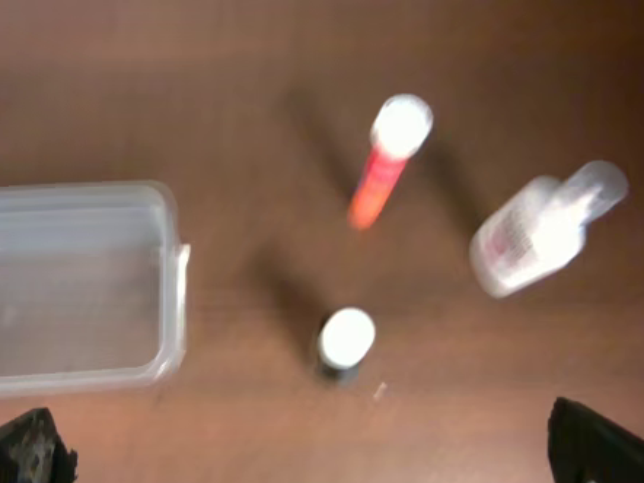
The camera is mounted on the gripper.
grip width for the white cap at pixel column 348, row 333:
41 millimeters
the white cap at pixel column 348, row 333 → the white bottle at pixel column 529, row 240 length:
151 millimeters
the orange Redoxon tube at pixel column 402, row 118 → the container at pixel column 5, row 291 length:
354 millimeters
